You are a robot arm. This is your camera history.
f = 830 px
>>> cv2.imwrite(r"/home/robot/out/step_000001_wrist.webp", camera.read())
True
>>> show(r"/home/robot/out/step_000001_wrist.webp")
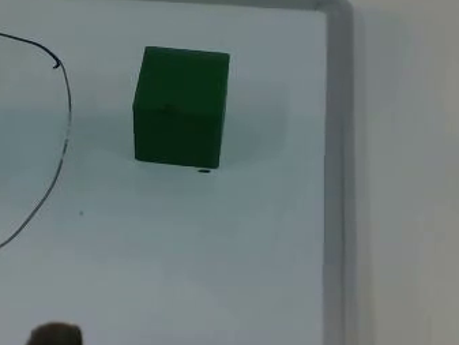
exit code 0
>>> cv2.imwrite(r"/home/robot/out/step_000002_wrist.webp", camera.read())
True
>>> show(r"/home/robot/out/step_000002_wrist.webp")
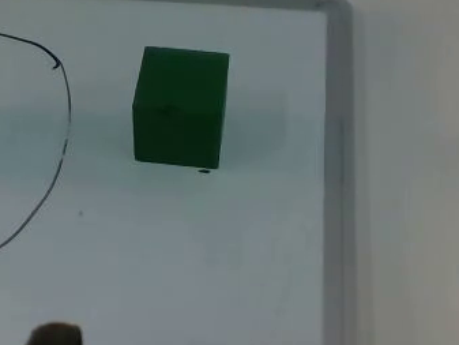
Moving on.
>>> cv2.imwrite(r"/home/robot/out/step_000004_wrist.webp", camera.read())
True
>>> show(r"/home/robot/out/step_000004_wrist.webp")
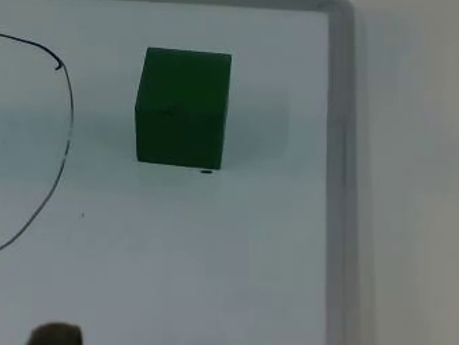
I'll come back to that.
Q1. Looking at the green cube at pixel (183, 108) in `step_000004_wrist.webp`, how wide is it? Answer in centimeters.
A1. About 5.0 cm

